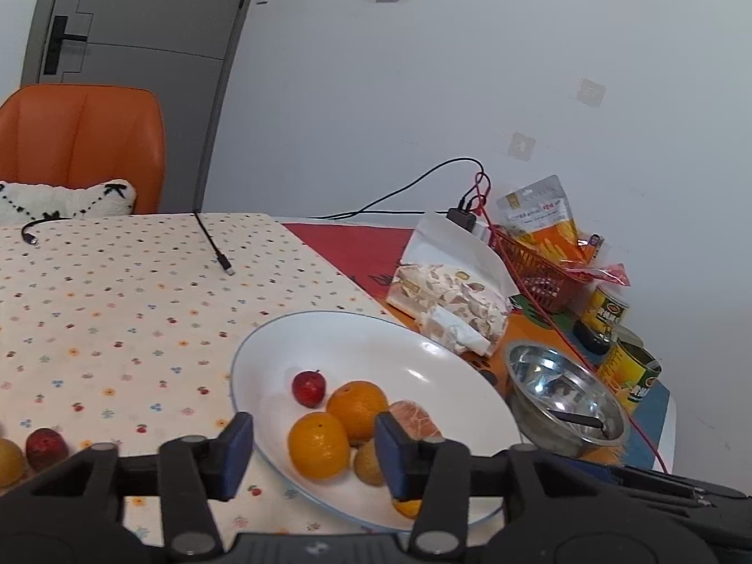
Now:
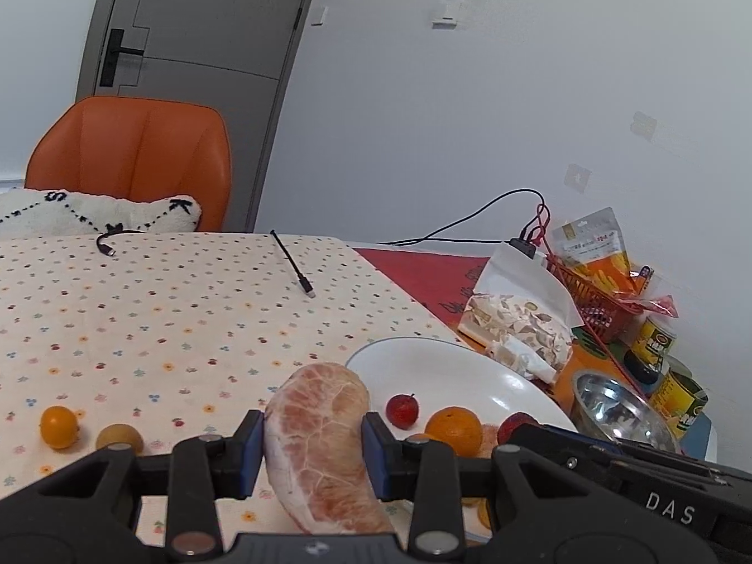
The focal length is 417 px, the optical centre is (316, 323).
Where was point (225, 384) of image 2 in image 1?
[128, 366]
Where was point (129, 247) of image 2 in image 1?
[53, 234]
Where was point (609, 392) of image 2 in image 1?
[549, 363]
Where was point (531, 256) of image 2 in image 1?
[469, 225]
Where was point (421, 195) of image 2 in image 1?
[363, 169]
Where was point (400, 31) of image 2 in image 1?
[344, 6]
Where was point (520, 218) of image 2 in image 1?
[458, 187]
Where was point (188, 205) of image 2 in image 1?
[122, 189]
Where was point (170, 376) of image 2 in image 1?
[75, 361]
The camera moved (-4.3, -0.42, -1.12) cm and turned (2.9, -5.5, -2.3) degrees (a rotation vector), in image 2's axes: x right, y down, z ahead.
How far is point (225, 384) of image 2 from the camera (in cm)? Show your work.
In image 1: (128, 366)
Lens distortion: too large to triangulate
Estimated depth: about 29.7 cm
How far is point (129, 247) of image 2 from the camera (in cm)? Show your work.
In image 1: (53, 234)
Lens distortion: too large to triangulate
Estimated depth: about 45.4 cm
